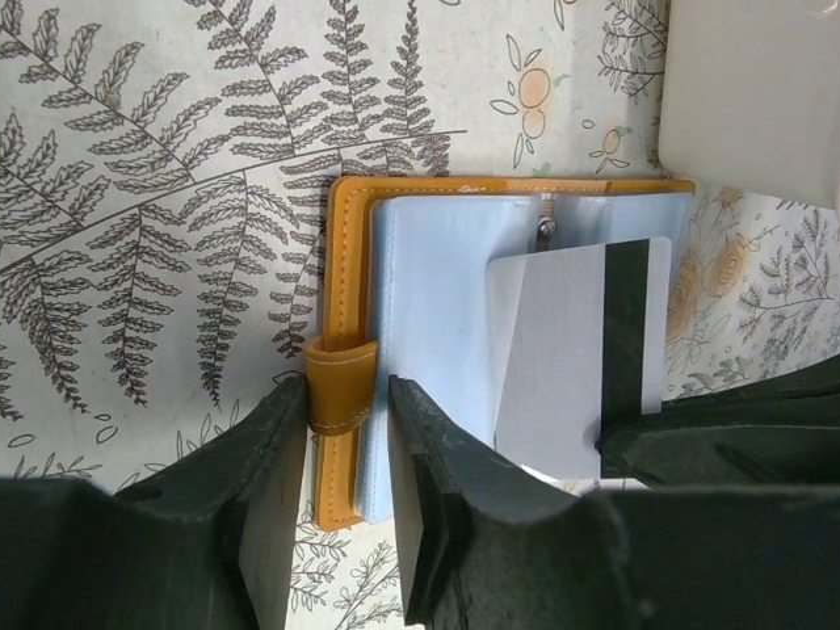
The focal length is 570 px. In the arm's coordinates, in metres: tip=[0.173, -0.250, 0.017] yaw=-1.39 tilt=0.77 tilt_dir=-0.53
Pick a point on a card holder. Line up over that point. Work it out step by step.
Card holder: at (340, 370)
Going straight down, the gripper lands at: (348, 392)
Gap right in the image ≈ -0.004 m
Gap up in the image ≈ 0.008 m
Image right, in the arm's axes = (cos(yaw), sin(yaw)) = (cos(-1.39), sin(-1.39)) = (0.180, -0.984)
Image up, in the arm's axes = (-sin(yaw), cos(yaw)) = (0.984, 0.180)
Move = gap right * image right + gap up * image up = -0.004 * (0.180, -0.984) + 0.008 * (0.984, 0.180) = (0.007, 0.005) m
New position = tip + move = (0.173, -0.250) + (0.007, 0.005) = (0.180, -0.245) m
Length of the move = sqrt(0.007^2 + 0.005^2) = 0.009 m
Lined up already (within 0.02 m)? 0.009 < 0.02, so yes
